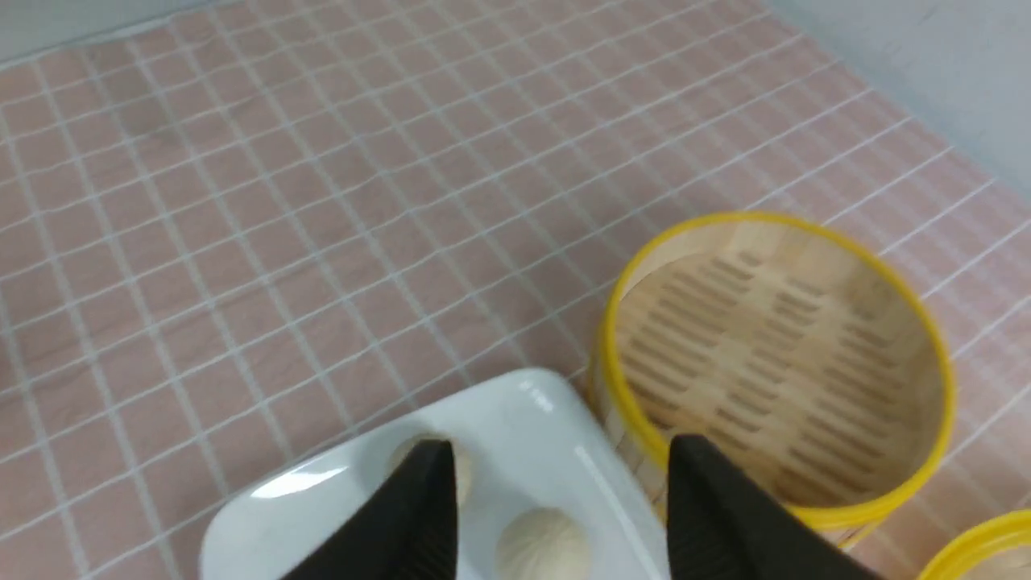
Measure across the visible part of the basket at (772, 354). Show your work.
Actual size ≈ 22.7 cm
Edges: (597, 334), (954, 411)
Size in the image = √((954 - 597)² + (411 - 334)²) = 365 px
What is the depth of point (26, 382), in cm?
50.2
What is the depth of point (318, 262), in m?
0.59
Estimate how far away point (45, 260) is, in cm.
57.2
